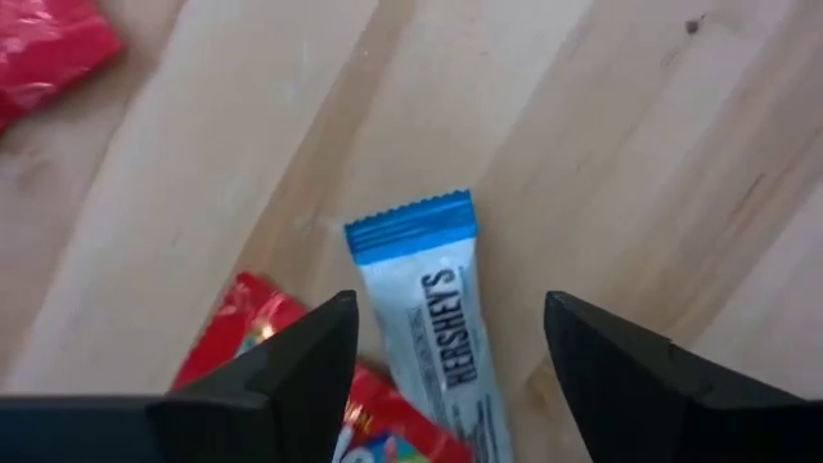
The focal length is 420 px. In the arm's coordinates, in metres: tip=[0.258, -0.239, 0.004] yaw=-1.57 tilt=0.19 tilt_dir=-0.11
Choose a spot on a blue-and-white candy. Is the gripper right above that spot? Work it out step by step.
Blue-and-white candy: at (431, 322)
Where the gripper would land: (453, 308)
Error right in the picture ≈ -0.006 m
Error up in the picture ≈ -0.002 m
Picture right, in the arm's axes = (cos(yaw), sin(yaw)) = (cos(-1.57), sin(-1.57)) = (0.001, -1.000)
Picture up, in the arm's axes = (-sin(yaw), cos(yaw)) = (1.000, 0.001)
Move = error right * picture right + error up * picture up = -0.006 * (0.001, -1.000) + (-0.002) * (1.000, 0.001) = (-0.002, 0.006) m
New position = tip + move = (0.258, -0.239) + (-0.002, 0.006) = (0.256, -0.233) m
Length of the move = sqrt((-0.002)^2 + 0.006^2) = 0.006 m
Lined up (within 0.02 m)? 0.006 < 0.02, so yes
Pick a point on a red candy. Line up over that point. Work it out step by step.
Red candy: at (229, 332)
Where the gripper would land: (453, 308)
Error right in the picture ≈ -0.061 m
Error up in the picture ≈ -0.008 m
Picture right, in the arm's axes = (cos(yaw), sin(yaw)) = (cos(-1.57), sin(-1.57)) = (0.001, -1.000)
Picture up, in the arm's axes = (-sin(yaw), cos(yaw)) = (1.000, 0.001)
Move = error right * picture right + error up * picture up = -0.061 * (0.001, -1.000) + (-0.008) * (1.000, 0.001) = (-0.008, 0.061) m
New position = tip + move = (0.258, -0.239) + (-0.008, 0.061) = (0.250, -0.178) m
Length of the move = sqrt((-0.008)^2 + 0.061^2) = 0.062 m
Already lined up (within 0.02 m)? 0.062 >= 0.02, so no
